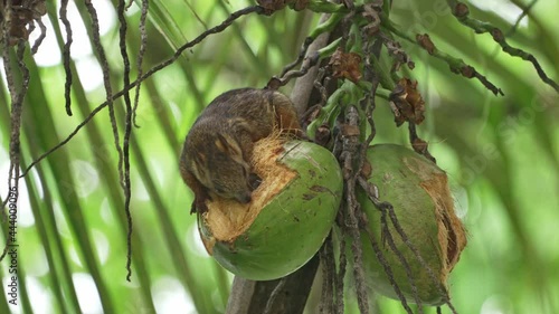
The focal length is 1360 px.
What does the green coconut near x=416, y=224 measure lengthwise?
0.20 m

